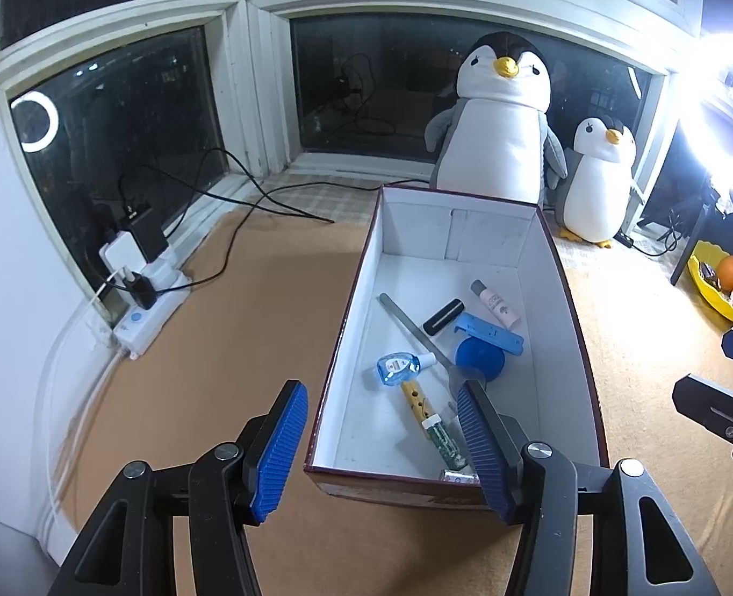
Question: Can you tell how far the box at pixel <571, 322> is from the camera?
[A] 4.3 inches
[B] 9.1 inches
[C] 2.1 inches
Answer: B

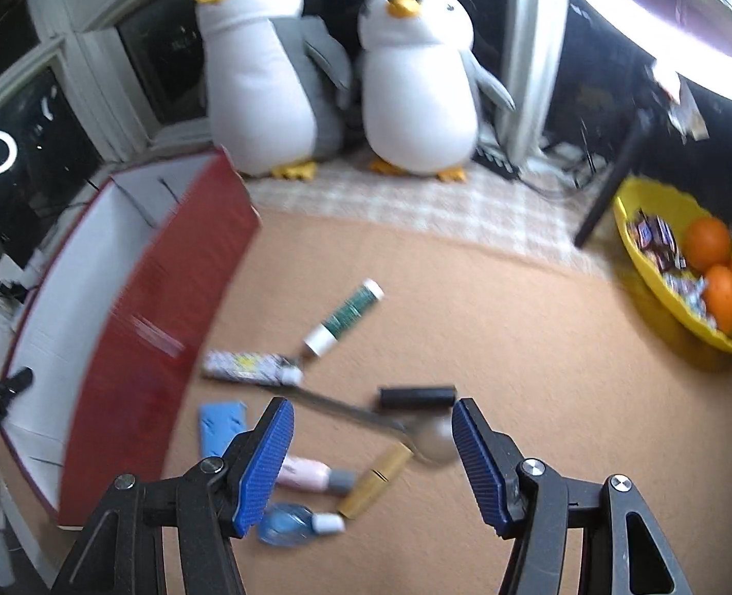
Question: Can you tell how far the spoon at pixel <370, 419> is from the camera?
[A] 8.1 inches
[B] 3.7 inches
Answer: A

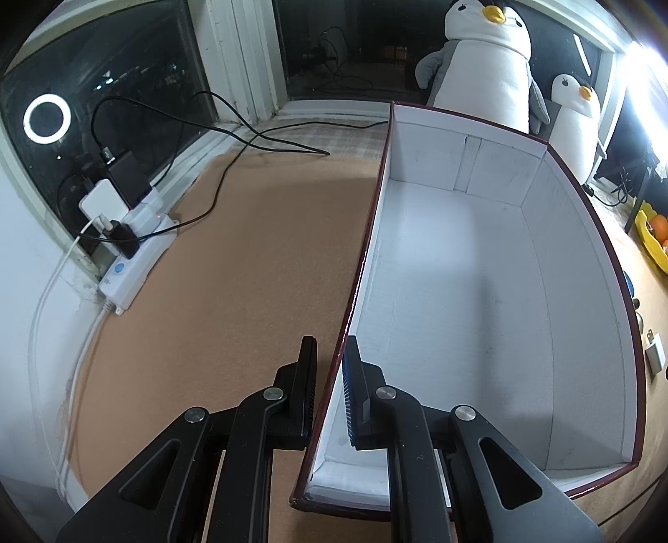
Question: Can you tell how far the box at pixel <459, 293> is from the camera?
[A] 5.4 inches
[B] 8.0 inches
Answer: B

